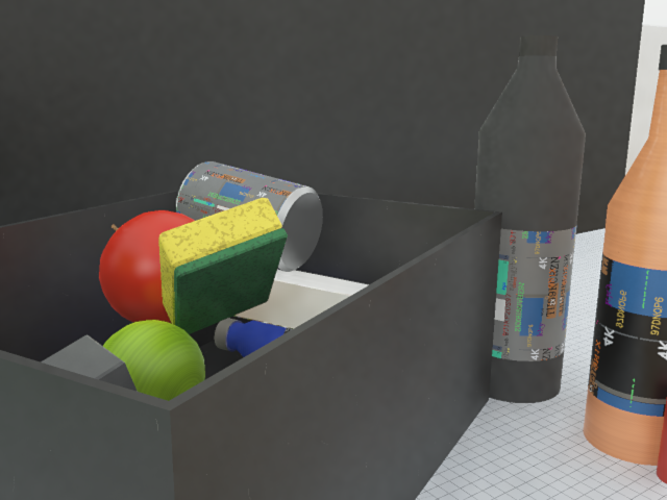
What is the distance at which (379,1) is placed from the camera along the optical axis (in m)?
1.075

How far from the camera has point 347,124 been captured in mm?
1087

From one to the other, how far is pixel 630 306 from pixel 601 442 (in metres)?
0.113

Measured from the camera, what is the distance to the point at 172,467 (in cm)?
23.4

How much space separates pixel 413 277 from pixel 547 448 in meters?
0.219

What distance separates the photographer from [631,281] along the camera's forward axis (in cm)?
48.8

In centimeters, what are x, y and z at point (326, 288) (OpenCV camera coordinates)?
(-0.5, 2.8, 50.9)

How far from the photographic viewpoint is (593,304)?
34.16 inches

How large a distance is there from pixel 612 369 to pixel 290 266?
0.861ft

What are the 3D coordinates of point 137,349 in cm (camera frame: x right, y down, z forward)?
(-10.9, 5.5, 38.1)

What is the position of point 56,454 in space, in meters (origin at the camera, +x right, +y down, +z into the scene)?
(-0.107, 0.079, 0.265)

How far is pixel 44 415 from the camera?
264 millimetres

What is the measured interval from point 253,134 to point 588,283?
1.698 ft

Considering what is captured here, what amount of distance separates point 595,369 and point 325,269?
25.7cm

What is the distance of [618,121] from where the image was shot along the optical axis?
1511 mm

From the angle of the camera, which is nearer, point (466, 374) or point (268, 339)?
point (466, 374)

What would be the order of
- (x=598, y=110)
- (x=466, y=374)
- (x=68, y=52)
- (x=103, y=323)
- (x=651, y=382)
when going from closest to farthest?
(x=651, y=382), (x=466, y=374), (x=103, y=323), (x=68, y=52), (x=598, y=110)

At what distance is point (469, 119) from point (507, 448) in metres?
0.819

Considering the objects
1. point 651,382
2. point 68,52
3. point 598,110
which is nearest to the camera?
point 651,382

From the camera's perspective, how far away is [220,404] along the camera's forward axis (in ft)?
0.832

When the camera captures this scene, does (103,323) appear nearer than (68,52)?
Yes

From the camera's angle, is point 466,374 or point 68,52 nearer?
point 466,374

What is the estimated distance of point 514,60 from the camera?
1279mm
